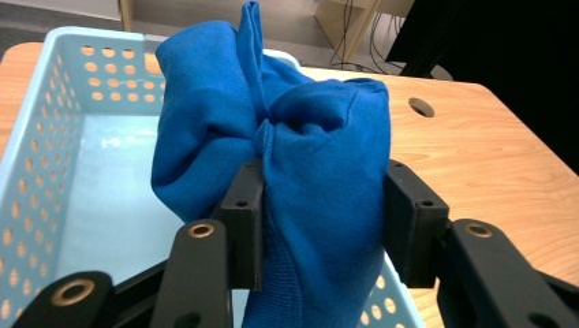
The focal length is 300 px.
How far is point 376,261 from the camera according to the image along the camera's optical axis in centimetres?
9.0

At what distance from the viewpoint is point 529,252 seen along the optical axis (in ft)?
1.159

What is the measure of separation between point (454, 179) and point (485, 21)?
4.151 feet

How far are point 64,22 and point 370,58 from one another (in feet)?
5.080

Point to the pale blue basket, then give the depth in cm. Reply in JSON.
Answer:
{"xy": [43, 170], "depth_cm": 18.7}

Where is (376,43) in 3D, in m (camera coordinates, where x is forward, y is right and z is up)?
(1.881, 0.549, 0.772)

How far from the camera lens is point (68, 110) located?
0.241m

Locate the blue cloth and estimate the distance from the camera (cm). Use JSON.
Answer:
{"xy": [273, 156], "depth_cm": 8.5}

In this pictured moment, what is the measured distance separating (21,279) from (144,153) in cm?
14.2

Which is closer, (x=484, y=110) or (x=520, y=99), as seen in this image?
(x=484, y=110)

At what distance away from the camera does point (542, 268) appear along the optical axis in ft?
1.123

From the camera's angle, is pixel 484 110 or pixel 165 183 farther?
pixel 484 110

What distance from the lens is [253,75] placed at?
11.0 centimetres

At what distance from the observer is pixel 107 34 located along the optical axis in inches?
9.67

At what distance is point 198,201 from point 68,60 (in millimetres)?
235

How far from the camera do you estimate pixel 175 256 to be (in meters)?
0.060

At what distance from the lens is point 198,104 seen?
9.5cm

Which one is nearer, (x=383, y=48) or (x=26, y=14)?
(x=26, y=14)

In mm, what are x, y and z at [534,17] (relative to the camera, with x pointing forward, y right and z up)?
(1076, 894, 538)
